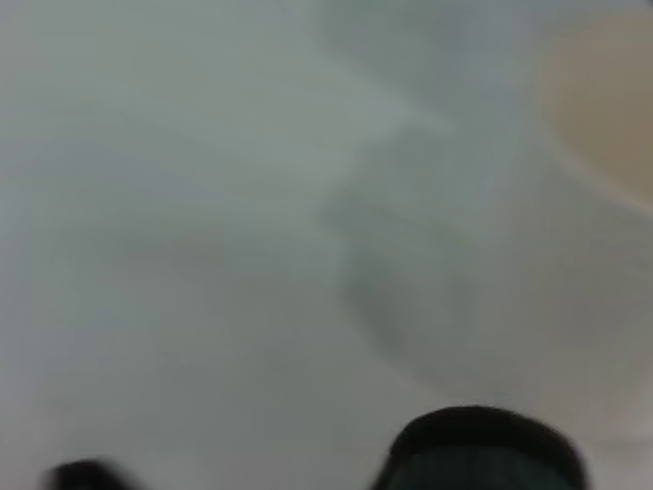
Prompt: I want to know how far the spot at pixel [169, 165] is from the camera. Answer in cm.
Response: 31.8 cm

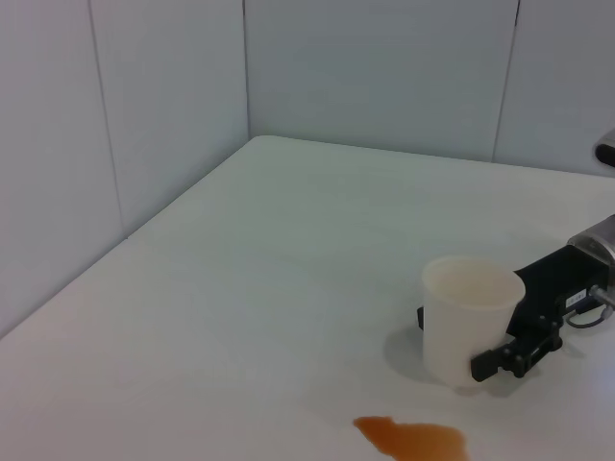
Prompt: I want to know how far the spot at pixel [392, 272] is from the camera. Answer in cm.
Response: 59.8 cm

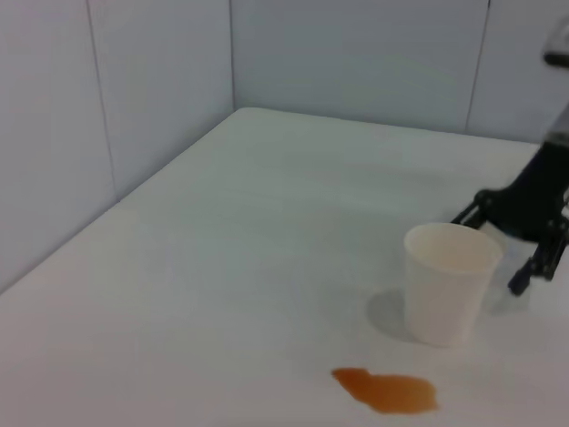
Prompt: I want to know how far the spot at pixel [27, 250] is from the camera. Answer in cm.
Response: 50.7 cm

